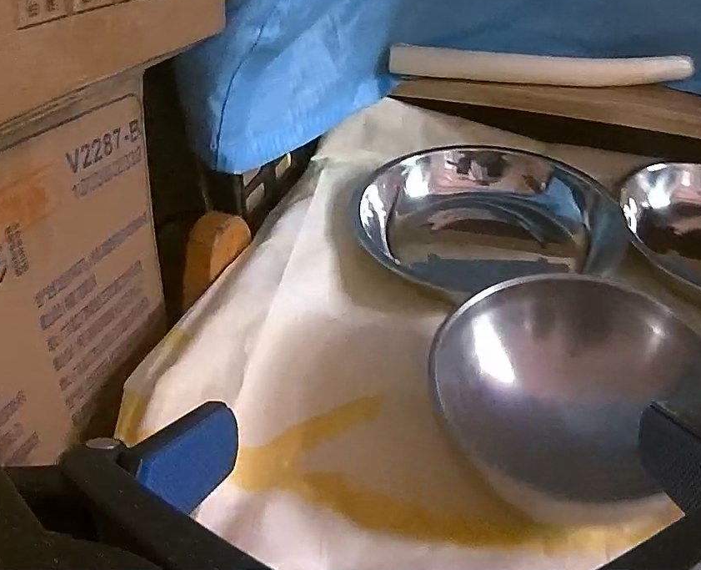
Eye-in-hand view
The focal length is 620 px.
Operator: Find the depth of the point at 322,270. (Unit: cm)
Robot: 32.6 centimeters.
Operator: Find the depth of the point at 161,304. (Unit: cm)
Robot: 30.6 centimeters.
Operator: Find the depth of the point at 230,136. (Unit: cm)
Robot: 31.1 centimeters.
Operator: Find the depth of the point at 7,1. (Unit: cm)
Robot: 13.0 centimeters.
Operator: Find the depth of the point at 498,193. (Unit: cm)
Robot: 37.3 centimeters.
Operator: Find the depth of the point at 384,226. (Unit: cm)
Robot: 35.5 centimeters.
